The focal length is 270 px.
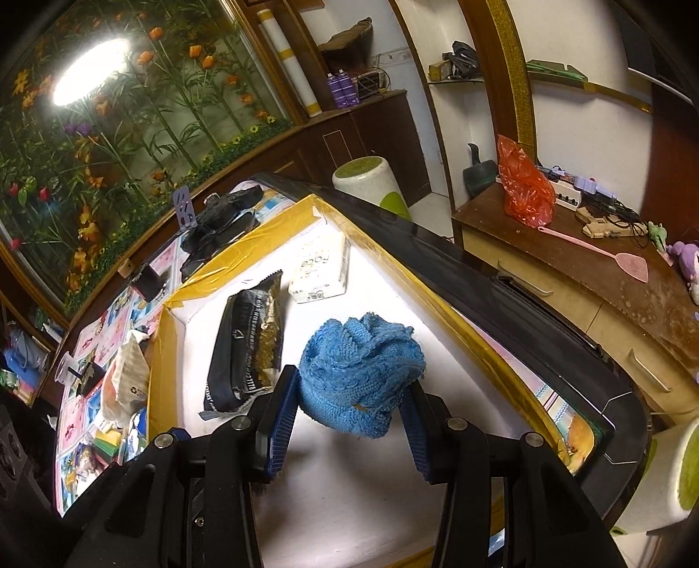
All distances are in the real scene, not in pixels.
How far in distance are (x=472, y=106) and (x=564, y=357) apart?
4.166 feet

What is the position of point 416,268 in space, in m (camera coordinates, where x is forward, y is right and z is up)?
(0.227, 0.062, 0.029)

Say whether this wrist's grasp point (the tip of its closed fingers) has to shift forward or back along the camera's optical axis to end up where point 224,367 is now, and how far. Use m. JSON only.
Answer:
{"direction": "forward", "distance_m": 0.045}

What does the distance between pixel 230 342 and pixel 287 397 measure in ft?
0.359

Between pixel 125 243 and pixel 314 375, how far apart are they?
5.001 feet

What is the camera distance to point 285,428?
3.46 inches

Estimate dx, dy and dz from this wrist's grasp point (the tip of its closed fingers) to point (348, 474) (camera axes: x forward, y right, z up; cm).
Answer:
(0.4, 0.1, -6.4)

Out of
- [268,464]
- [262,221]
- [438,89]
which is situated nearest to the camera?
[268,464]

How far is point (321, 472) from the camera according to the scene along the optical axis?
0.457 ft

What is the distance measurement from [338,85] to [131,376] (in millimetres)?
1486

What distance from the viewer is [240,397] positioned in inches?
6.38

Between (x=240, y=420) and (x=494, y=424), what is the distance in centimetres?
12.5

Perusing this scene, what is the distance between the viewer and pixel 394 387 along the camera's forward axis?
9.9 cm

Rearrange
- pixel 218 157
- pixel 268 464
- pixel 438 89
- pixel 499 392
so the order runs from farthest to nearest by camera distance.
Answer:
pixel 218 157 → pixel 438 89 → pixel 499 392 → pixel 268 464

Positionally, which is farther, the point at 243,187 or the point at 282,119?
the point at 282,119

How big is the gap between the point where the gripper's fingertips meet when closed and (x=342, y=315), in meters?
0.087

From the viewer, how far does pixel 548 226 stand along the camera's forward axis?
67.6 centimetres

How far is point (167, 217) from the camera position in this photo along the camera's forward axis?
42.41 inches

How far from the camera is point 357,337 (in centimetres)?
11.3

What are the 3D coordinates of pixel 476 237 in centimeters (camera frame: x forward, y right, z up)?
(85.9, 46.9, 22.8)

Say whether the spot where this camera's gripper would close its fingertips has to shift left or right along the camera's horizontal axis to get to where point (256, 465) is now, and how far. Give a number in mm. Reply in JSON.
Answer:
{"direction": "left", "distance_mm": 27}

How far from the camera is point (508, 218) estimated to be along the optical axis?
0.781 metres

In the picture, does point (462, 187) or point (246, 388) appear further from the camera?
point (462, 187)

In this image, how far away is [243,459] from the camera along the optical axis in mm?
64

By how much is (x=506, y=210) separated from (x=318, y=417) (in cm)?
96.0

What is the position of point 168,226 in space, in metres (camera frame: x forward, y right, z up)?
(1.097, -0.882, 0.379)

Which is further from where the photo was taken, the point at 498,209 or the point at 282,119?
the point at 282,119
